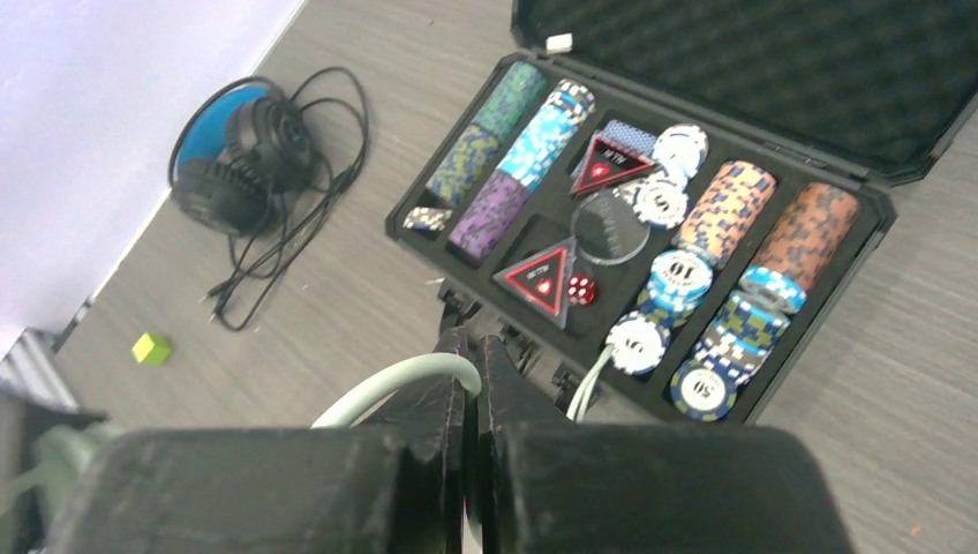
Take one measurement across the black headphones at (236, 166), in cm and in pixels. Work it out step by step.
True size ≈ 16.5 cm
Edge pixels: (191, 217), (293, 103)
Apparent size = √((293 - 191)² + (217 - 103)²) = 153 px
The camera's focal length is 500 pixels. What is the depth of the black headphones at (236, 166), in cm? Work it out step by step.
Depth = focal length × true size / apparent size = 500 × 16.5 / 153 = 53.9 cm
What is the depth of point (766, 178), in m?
0.337
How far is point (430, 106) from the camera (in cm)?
54.8
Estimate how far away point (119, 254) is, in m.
0.739
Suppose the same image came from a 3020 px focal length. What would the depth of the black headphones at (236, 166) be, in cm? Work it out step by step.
Depth = focal length × true size / apparent size = 3020 × 16.5 / 153 = 325.7 cm
